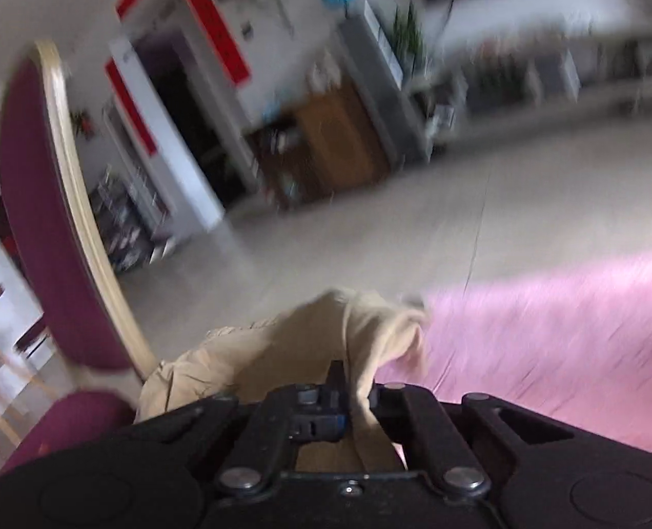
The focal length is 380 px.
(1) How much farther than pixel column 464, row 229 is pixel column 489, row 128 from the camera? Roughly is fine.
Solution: The offset in depth of pixel column 489, row 128 relative to pixel column 464, row 229 is 61 centimetres.
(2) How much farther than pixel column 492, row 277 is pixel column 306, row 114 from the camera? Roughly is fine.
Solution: The offset in depth of pixel column 306, row 114 relative to pixel column 492, row 277 is 111 centimetres.
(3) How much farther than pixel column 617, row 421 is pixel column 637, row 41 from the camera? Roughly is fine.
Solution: The offset in depth of pixel column 637, row 41 relative to pixel column 617, row 421 is 101 centimetres.
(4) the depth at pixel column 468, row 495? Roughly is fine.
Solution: The camera depth at pixel column 468, row 495 is 5 centimetres.
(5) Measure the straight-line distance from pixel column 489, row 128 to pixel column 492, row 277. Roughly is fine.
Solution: Pixel column 489, row 128 and pixel column 492, row 277 are 129 centimetres apart.
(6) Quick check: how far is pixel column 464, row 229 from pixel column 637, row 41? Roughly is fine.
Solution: The direct distance between pixel column 464, row 229 and pixel column 637, row 41 works out to 150 centimetres.
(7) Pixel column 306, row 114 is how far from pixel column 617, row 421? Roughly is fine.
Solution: Pixel column 617, row 421 and pixel column 306, row 114 are 216 centimetres apart.
